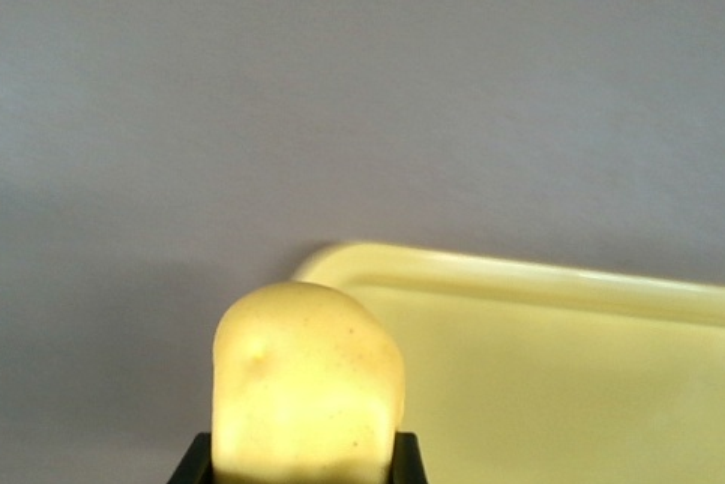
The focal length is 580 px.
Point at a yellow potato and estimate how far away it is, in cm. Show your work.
Pixel: (305, 400)
Edge pixels: (210, 450), (392, 456)
Apparent span = sqrt((392 - 210)^2 + (456 - 450)^2) = 182 px
Real span: about 4.3 cm
Distance from the camera = focal length * real span / apparent span = 580 * 4.3 / 182 = 13.7 cm
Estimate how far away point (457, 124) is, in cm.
28.3
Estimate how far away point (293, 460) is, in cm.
12.8
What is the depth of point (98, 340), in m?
0.287
